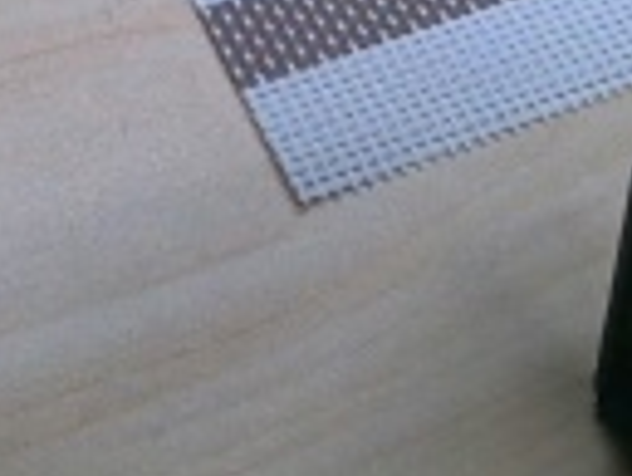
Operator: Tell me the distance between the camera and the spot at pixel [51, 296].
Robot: I'd say 104 millimetres.
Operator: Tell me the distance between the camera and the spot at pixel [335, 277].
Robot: I'd say 111 millimetres.
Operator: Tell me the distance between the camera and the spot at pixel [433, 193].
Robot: I'd say 117 millimetres.
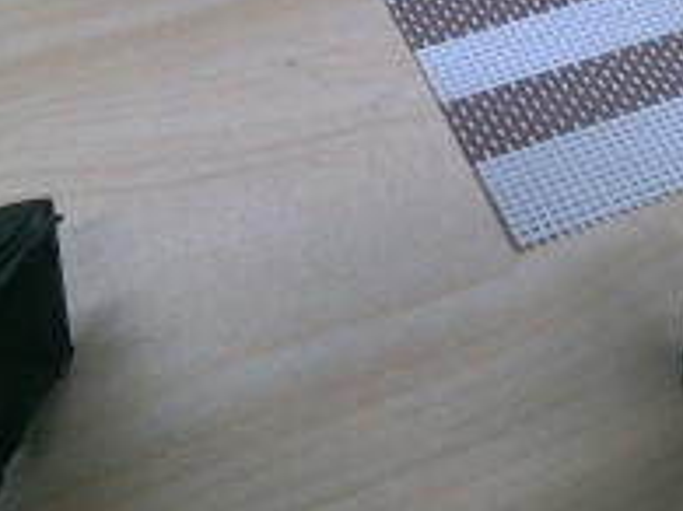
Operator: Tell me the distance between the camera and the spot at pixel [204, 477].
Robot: I'd say 96 millimetres.
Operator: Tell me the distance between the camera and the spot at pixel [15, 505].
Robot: I'd say 94 millimetres.
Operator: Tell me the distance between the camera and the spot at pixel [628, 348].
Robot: I'd say 105 millimetres.
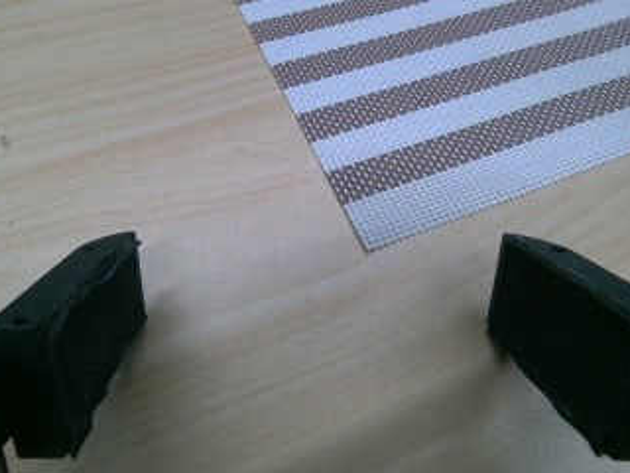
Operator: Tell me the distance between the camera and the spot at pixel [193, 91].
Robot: I'd say 134 millimetres.
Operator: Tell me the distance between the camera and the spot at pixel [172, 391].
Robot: I'd say 93 millimetres.
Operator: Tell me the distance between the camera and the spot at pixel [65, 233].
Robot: I'd say 108 millimetres.
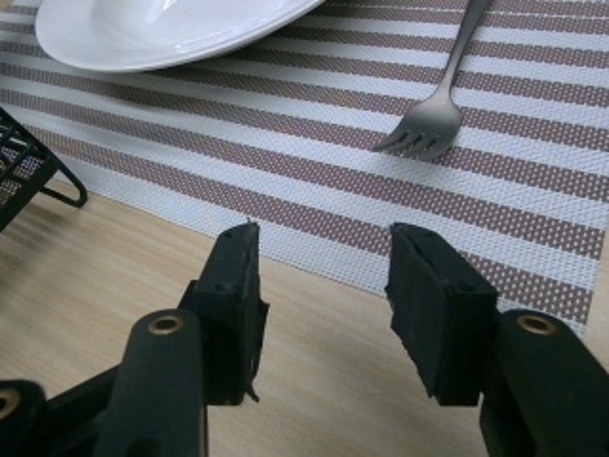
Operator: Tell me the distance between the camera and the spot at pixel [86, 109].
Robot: I'd say 235 millimetres.
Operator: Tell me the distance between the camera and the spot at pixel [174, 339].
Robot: I'd say 64 millimetres.
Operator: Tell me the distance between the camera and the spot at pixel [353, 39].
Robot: I'd say 218 millimetres.
